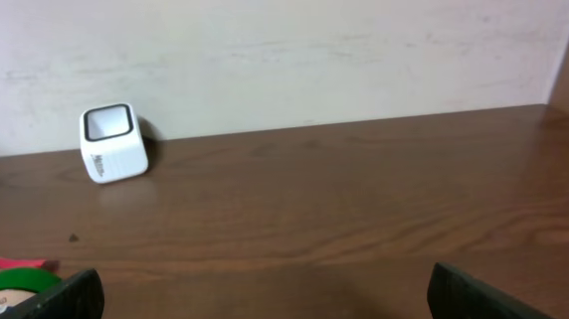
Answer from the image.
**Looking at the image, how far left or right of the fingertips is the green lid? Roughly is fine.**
182 millimetres left to line up with the green lid.

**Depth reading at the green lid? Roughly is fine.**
That's 247 millimetres.

